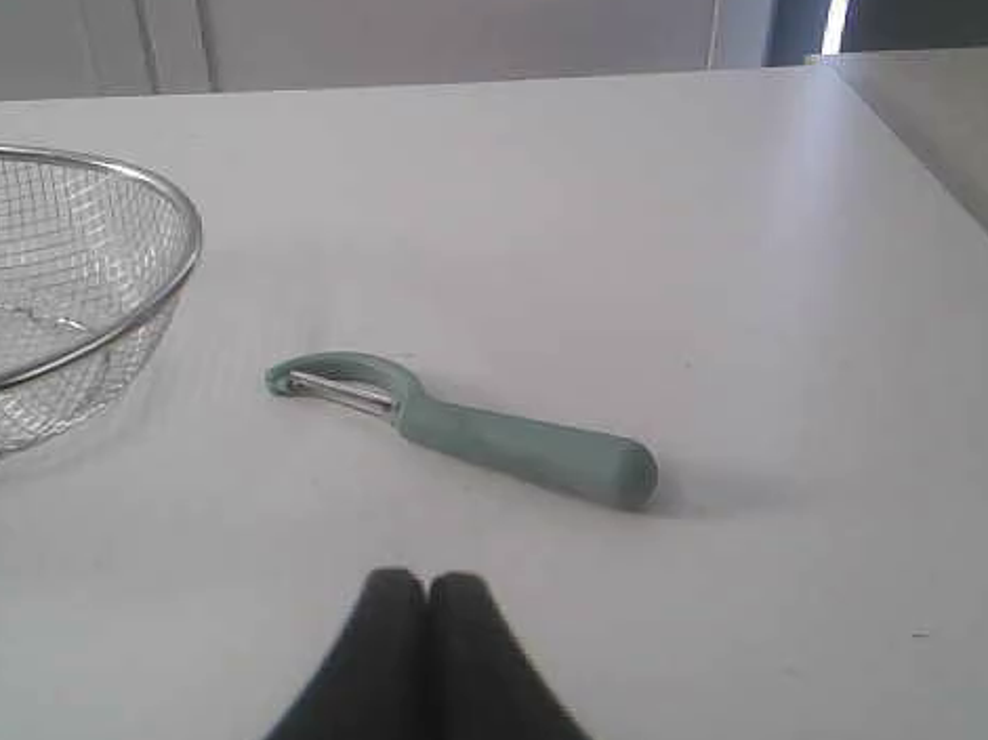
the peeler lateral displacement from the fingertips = right by 2.4 cm
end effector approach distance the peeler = 24.4 cm
